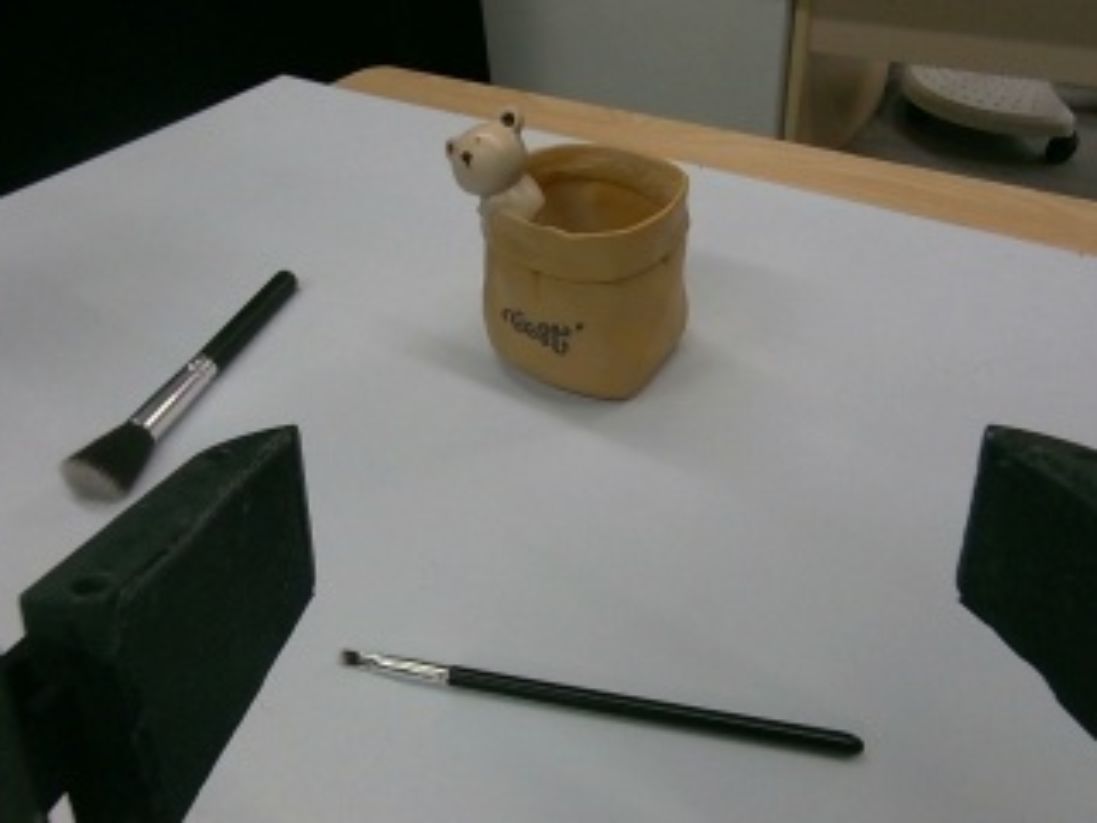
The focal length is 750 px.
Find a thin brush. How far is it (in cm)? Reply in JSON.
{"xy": [101, 471], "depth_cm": 27.8}
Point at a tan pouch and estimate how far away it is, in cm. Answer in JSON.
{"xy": [587, 310], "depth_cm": 26.9}
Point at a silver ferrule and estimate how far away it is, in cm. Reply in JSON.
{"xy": [173, 399], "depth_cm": 31.6}
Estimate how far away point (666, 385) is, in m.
0.305
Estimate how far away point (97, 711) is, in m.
0.061
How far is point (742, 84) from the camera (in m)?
1.469
